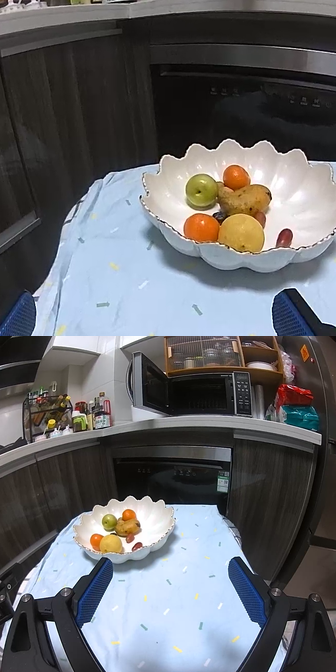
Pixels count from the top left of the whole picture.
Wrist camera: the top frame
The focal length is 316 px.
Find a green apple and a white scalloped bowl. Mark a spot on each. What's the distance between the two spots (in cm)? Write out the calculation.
Green apple: pixel (201, 190), depth ~ 44.7 cm
White scalloped bowl: pixel (312, 200), depth ~ 42.9 cm
Gap in the image plane ~ 16.8 cm
Depth gap = 44.7 - 42.9 = 1.8 cm
Distance = sqrt(gap in the image plane**2 + depth gap**2) = sqrt(16.8**2 + 1.8**2) = 16.9 cm
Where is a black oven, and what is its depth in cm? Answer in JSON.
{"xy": [271, 113], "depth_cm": 65.6}
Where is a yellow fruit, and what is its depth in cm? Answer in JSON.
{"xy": [241, 233], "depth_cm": 33.4}
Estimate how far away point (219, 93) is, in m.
0.698
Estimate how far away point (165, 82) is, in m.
0.755
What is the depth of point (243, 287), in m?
0.339
